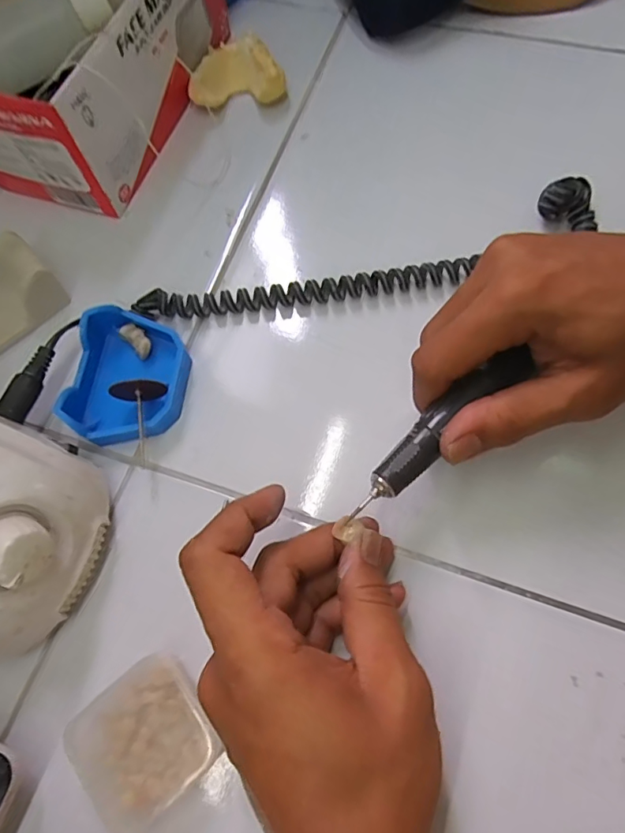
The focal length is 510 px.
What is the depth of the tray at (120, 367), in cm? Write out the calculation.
Edge pixels: (141, 315), (101, 446)
Physical size ≈ 8.0 cm
Apparent size = √((141 − 101)² + (446 − 315)²) = 137 px
Distance from the camera = focal length × physical size / apparent size = 510 × 8.0 / 137 = 29.8 cm
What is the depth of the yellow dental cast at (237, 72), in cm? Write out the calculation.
Edge pixels: (188, 84), (286, 84)
Physical size ≈ 7.3 cm
Apparent size = 286 − 188 = 98 px
Distance from the camera = focal length × physical size / apparent size = 510 × 7.3 / 98 = 38.0 cm
